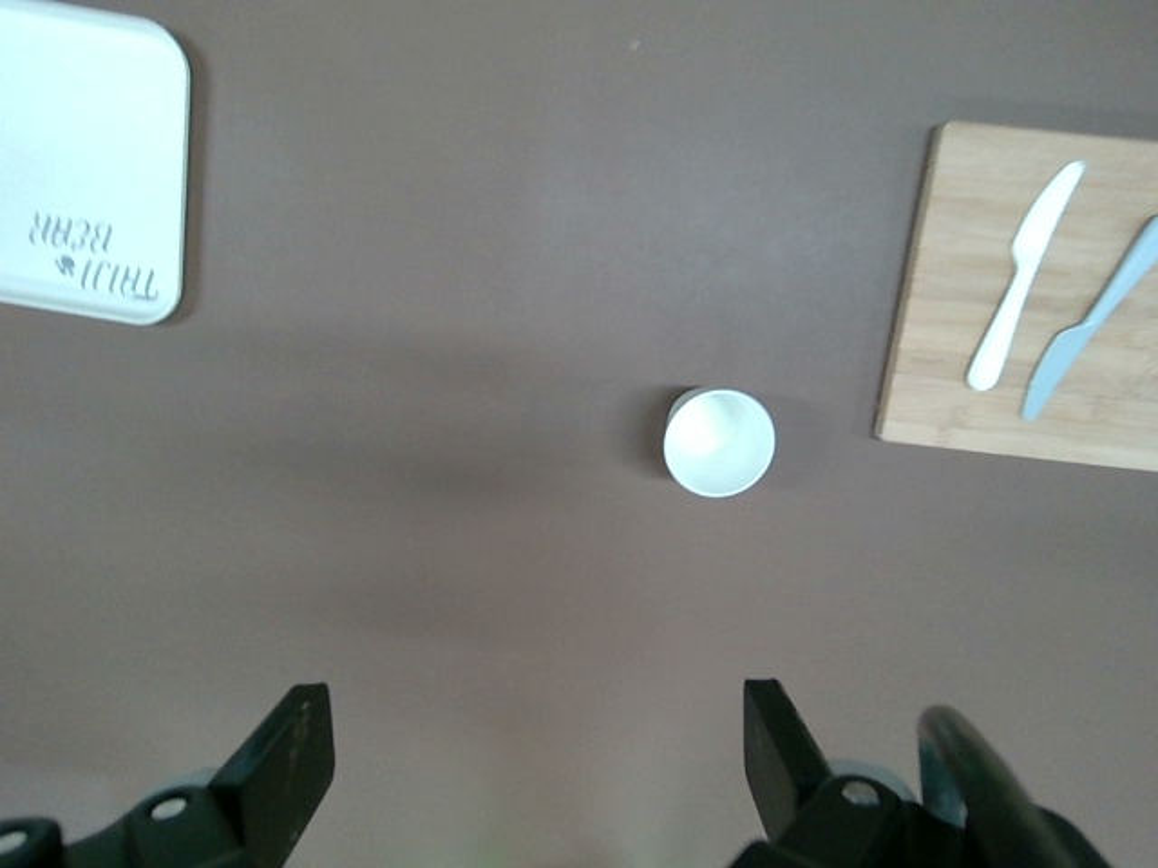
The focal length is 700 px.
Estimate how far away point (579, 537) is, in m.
0.593
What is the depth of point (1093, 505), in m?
0.573
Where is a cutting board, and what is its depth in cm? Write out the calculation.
Position in the image: (987, 172)
Edge pixels: (1016, 454), (1050, 132)
Size in pixels = sqrt((1050 - 1016)^2 + (454 - 132)^2) = 324 px
Physical size: about 24.0 cm
Distance from the camera = focal length * physical size / size in pixels = 700 * 24.0 / 324 = 51.9 cm
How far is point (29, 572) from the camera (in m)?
0.613
